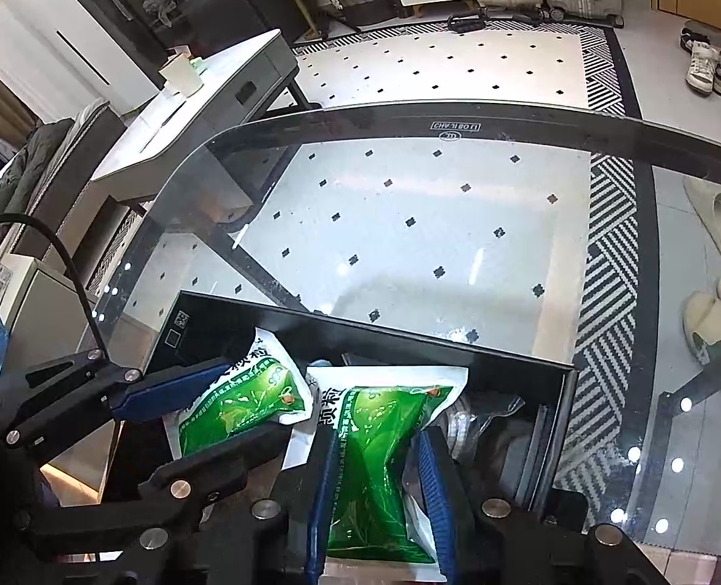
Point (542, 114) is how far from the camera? 25.4 centimetres
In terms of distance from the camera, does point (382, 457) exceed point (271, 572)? yes
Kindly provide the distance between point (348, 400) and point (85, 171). 187.8 centimetres
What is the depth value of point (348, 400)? 12.8 centimetres
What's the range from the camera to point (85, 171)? 134.8 centimetres
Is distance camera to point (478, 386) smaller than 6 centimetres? no
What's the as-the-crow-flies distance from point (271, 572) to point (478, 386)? 9.4 centimetres
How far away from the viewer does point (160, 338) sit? 16.4 centimetres
